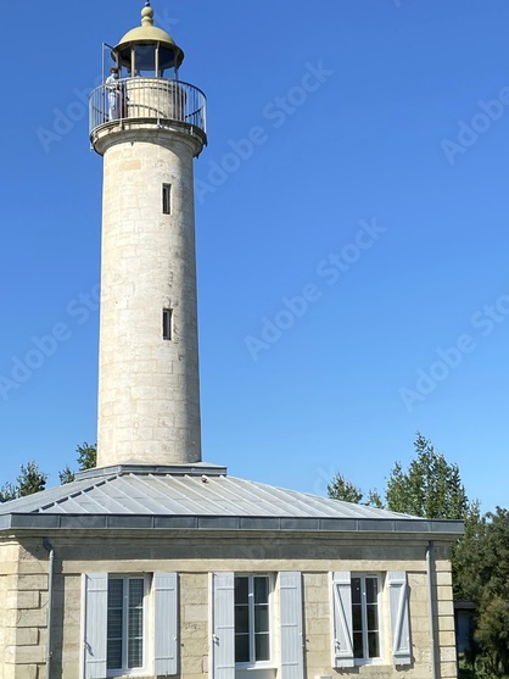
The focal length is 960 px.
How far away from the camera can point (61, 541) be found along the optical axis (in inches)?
543

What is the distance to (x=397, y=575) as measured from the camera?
16583 mm

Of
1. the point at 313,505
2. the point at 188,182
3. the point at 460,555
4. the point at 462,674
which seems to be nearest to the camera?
the point at 313,505

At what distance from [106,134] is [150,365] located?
5.17 m

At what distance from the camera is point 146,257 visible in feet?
64.8

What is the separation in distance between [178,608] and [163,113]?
10.9 m

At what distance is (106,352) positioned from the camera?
778 inches

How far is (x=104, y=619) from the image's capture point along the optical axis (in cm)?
1383

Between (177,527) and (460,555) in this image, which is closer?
(177,527)

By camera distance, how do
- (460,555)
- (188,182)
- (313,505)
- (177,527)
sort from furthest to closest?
(460,555) → (188,182) → (313,505) → (177,527)

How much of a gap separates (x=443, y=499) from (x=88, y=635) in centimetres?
2482

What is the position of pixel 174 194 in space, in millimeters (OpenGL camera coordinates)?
(-1702, 3085, -20319)

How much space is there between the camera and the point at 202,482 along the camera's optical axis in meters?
18.2

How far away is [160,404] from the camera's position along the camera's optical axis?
19.3 meters

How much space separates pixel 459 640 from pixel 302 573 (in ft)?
43.6

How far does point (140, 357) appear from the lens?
19419 millimetres

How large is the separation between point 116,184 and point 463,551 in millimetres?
19406

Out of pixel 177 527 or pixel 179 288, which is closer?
pixel 177 527

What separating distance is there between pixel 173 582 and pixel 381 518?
4.01 meters

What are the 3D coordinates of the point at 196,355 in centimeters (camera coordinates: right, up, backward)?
(-122, -33, -2010)

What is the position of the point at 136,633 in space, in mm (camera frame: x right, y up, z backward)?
(-1758, -4376, -14290)

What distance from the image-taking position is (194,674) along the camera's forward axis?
568 inches

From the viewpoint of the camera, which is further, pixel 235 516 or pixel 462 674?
pixel 462 674
